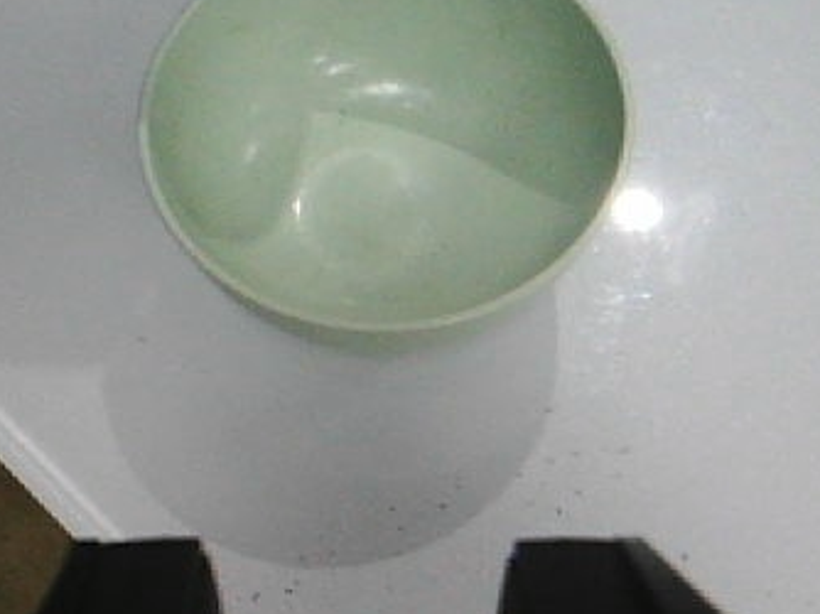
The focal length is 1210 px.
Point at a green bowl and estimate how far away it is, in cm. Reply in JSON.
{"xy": [384, 111], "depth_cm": 38.8}
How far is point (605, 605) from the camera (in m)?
0.100
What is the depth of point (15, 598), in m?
1.158
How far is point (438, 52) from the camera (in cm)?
37.5
